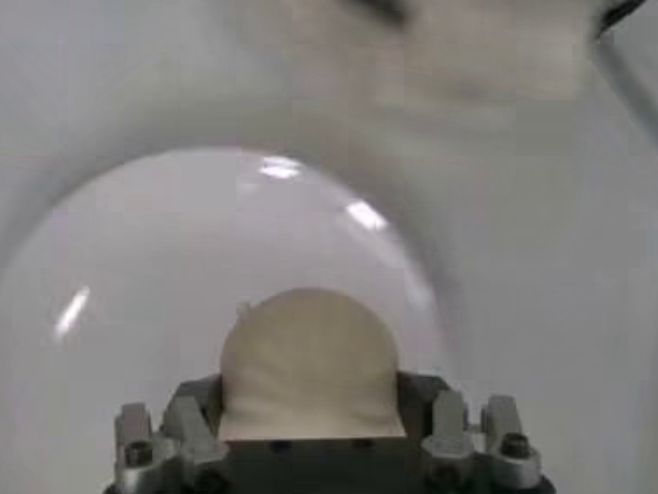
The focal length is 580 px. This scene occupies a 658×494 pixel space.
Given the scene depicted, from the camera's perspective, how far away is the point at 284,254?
40.8 cm

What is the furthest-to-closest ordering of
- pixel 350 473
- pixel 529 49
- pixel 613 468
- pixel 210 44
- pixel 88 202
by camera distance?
1. pixel 613 468
2. pixel 210 44
3. pixel 88 202
4. pixel 529 49
5. pixel 350 473

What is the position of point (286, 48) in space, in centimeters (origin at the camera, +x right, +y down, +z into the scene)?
(-3.2, -14.6, 42.8)

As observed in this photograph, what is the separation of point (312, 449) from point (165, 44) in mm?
333

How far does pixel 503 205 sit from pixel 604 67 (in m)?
0.155

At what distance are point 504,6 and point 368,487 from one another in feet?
0.643

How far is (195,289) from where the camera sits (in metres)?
0.392

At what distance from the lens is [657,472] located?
0.489m

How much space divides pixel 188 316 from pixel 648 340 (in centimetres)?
38.1

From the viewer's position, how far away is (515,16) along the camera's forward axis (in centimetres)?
24.4

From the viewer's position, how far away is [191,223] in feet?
1.275

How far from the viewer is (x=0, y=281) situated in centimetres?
33.7

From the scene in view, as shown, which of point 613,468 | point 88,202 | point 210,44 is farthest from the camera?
point 613,468

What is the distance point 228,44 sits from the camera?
41.6 centimetres

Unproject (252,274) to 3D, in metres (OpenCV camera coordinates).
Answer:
(-0.054, 0.019, 0.403)

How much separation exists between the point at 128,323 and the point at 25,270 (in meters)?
0.073

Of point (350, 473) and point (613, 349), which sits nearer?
point (350, 473)

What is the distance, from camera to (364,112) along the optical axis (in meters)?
0.442

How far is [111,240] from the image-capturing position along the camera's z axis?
1.216 feet

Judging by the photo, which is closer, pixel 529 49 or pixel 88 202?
pixel 529 49

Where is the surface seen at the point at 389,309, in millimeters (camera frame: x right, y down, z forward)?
(43, 45, 420)

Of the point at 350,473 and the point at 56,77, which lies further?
the point at 56,77

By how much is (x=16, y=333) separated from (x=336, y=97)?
27.5 centimetres
